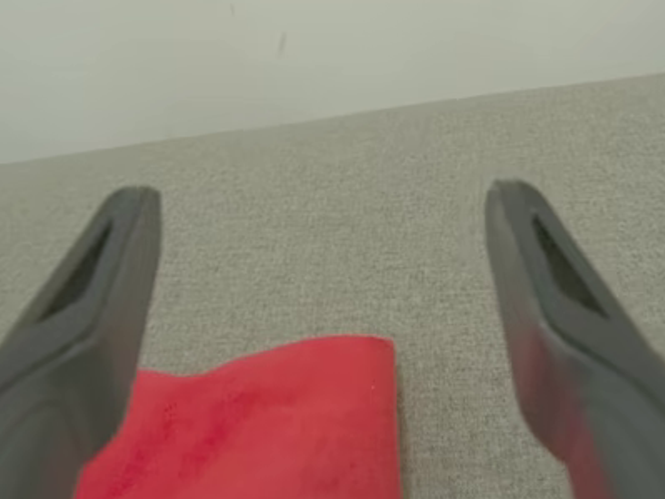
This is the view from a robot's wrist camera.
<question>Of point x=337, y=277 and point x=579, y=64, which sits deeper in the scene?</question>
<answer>point x=579, y=64</answer>
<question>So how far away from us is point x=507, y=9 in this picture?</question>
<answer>62.0 centimetres</answer>
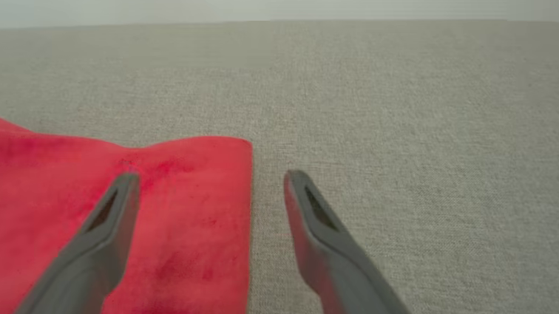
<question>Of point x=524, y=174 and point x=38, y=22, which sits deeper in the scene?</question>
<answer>point x=38, y=22</answer>
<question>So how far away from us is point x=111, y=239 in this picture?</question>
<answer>7.7 centimetres</answer>
